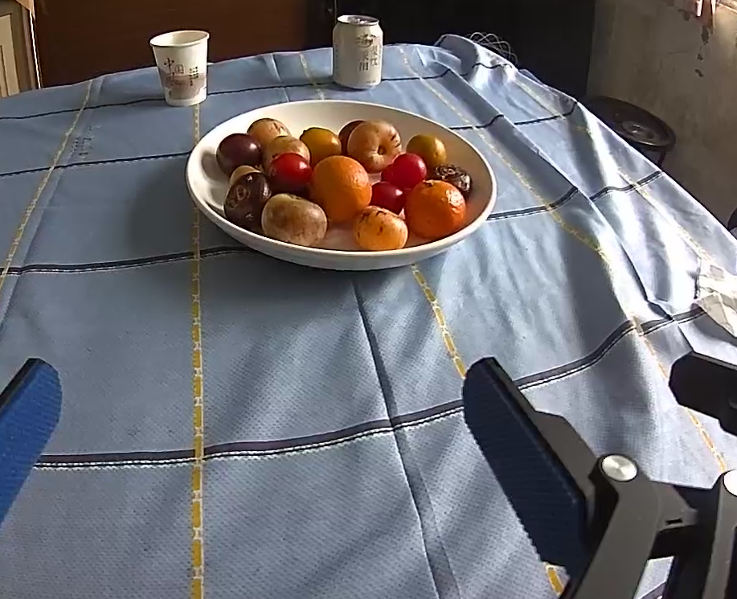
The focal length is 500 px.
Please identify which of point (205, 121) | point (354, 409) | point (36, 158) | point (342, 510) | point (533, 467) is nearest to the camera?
point (533, 467)

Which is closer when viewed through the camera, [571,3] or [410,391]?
[410,391]

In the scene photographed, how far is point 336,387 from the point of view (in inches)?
11.14

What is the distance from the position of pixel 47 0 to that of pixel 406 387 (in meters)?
1.395

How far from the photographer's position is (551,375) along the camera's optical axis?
0.302 meters

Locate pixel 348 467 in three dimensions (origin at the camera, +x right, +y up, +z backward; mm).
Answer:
(-7, -87, -245)

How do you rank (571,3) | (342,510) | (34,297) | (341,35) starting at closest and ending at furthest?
(342,510), (34,297), (341,35), (571,3)

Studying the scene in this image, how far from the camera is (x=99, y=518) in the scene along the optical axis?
20.1 cm

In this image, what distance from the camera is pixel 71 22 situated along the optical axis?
3.337 ft

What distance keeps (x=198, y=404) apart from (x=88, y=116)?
0.453 metres

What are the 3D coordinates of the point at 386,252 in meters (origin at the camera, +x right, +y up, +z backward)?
(0.011, 0.029, -0.314)

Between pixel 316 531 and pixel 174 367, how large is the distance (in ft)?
0.427

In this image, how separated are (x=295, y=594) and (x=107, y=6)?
4.650 feet

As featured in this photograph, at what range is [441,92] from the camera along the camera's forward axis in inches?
24.62

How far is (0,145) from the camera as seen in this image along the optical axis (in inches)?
17.38

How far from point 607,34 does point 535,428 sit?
1.903m

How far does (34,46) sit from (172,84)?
87.2 centimetres

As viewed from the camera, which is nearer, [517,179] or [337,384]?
[337,384]

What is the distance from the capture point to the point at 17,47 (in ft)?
3.096

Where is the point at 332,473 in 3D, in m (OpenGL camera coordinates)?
(-0.015, -0.089, -0.242)

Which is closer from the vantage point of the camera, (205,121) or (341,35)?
(205,121)

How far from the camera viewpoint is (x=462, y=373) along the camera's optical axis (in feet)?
0.984

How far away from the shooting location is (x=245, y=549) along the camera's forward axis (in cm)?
20.6
